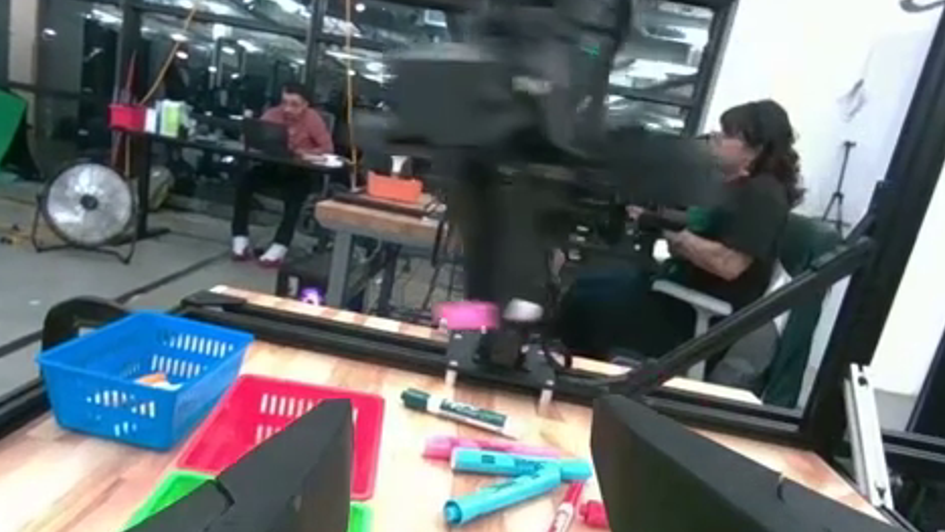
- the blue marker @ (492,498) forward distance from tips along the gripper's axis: 0.31 metres
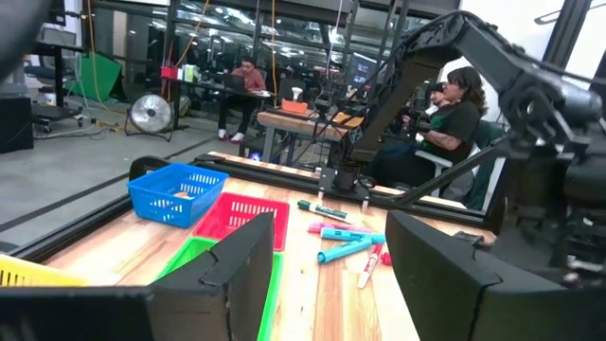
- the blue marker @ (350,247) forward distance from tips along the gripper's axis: 0.33 metres
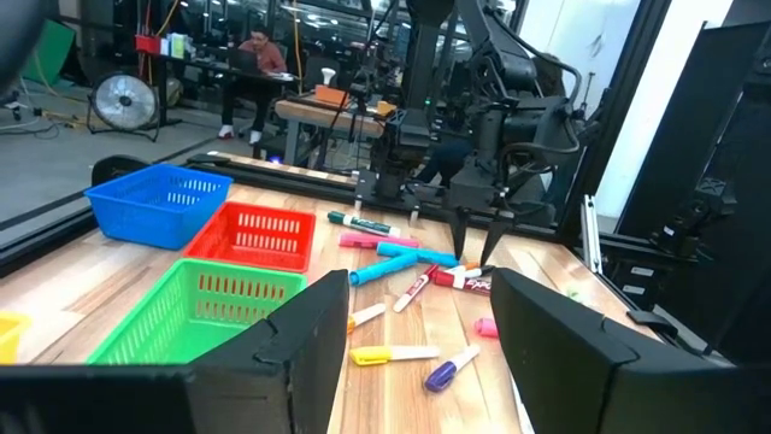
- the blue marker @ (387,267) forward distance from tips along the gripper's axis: 0.35 metres
